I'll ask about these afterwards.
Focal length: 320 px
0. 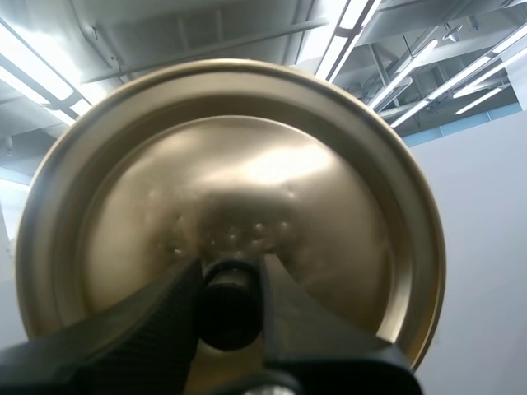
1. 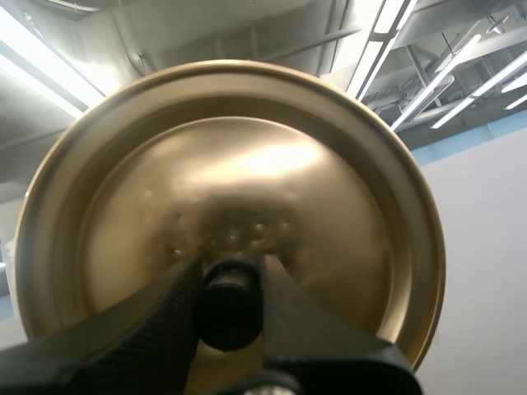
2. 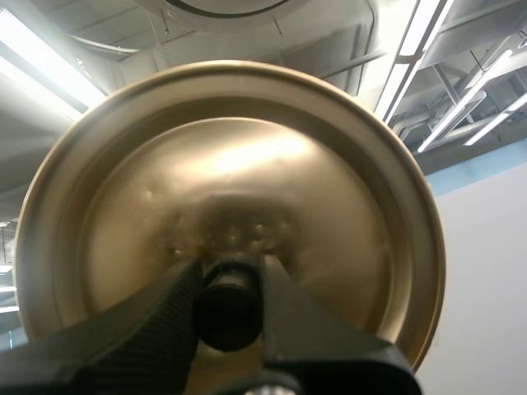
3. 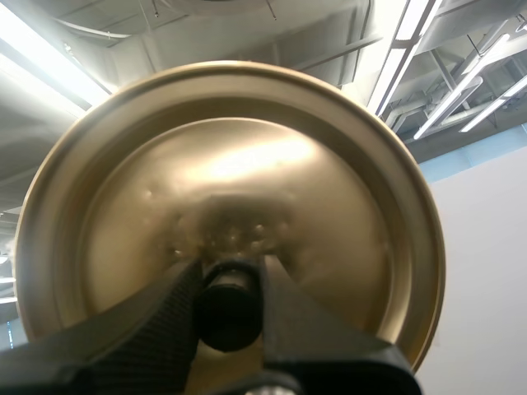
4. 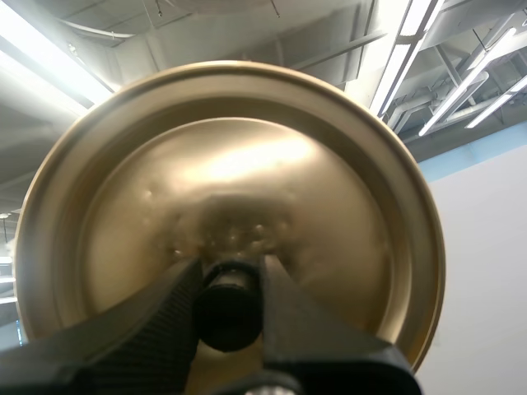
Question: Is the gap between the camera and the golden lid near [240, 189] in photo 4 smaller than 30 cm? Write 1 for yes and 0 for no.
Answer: 1

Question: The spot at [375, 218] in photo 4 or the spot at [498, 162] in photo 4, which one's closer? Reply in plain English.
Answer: The spot at [375, 218] in photo 4 is the nearer one.

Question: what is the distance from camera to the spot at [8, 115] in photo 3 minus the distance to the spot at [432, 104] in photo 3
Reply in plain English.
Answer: My estimate is -300.9 cm.

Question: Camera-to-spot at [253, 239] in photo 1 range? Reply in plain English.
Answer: It's 14.6 cm away.

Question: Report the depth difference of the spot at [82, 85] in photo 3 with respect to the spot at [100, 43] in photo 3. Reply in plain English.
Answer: My estimate is -48.3 cm.

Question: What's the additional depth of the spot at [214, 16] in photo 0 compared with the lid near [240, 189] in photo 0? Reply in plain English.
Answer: by 180.5 cm

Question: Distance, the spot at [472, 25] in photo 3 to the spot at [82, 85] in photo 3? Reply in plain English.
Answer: Close to 296.5 cm.

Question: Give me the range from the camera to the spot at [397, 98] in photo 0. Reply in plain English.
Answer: Depth: 541.0 cm.

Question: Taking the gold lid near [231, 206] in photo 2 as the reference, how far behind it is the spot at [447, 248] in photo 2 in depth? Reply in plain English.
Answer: The spot at [447, 248] in photo 2 is farther by 38.9 cm.

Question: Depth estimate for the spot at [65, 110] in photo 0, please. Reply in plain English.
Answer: Its depth is about 205.2 cm.

